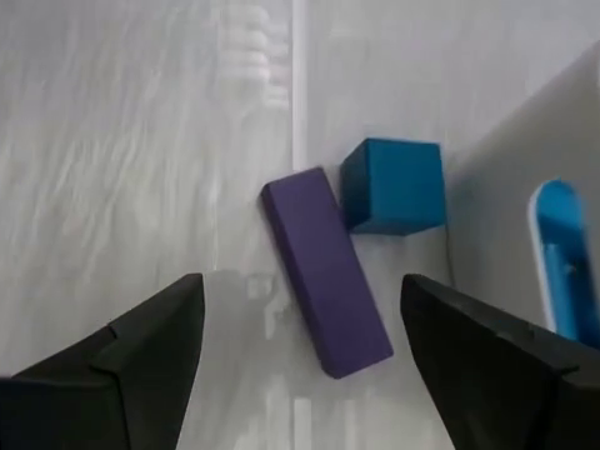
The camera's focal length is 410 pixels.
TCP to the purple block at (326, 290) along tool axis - 4 cm
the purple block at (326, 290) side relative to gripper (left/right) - Right
